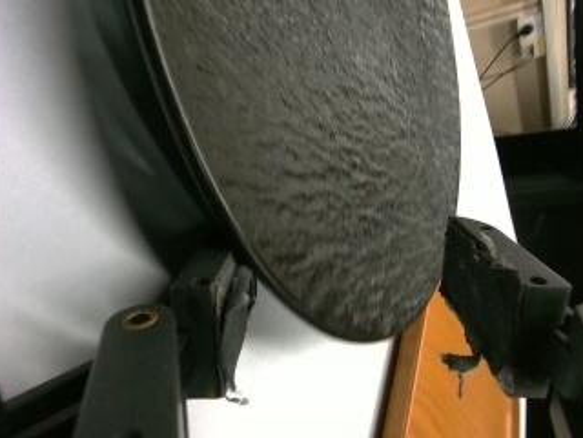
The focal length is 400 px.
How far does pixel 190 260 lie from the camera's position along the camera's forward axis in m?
0.087

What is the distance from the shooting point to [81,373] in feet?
0.214

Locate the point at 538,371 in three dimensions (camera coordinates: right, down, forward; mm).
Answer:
(52, 32, 79)

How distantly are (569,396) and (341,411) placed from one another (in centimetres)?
10.9

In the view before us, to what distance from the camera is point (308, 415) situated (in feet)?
0.468

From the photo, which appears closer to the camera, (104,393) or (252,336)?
(104,393)

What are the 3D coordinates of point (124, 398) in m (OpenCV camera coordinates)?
(-0.020, 0.022, 0.050)

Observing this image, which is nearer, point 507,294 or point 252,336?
point 507,294

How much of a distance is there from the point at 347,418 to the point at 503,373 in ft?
0.338

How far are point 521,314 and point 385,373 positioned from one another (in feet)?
0.470

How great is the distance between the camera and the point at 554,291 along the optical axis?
0.240ft

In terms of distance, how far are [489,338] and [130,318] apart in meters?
0.074

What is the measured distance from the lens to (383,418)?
196mm

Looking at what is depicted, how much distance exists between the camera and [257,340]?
0.120m

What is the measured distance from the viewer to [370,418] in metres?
0.190

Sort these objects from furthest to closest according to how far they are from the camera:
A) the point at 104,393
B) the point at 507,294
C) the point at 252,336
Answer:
the point at 252,336 → the point at 507,294 → the point at 104,393

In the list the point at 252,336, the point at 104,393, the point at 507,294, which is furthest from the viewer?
the point at 252,336

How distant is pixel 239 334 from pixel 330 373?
9.0 cm

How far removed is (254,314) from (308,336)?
0.110 feet

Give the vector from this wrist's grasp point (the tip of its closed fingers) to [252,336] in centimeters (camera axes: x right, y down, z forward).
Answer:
(-3.0, 2.8, 0.8)

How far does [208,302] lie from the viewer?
0.070 metres

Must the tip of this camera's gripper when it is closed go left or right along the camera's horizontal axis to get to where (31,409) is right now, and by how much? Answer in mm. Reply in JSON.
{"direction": "left", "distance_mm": 53}

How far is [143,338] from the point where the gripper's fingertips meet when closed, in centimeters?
6.7

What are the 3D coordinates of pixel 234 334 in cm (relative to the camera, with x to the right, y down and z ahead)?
(-1.1, 2.2, 7.7)

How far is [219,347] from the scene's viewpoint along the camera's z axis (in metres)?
0.072

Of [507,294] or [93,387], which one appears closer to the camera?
[93,387]
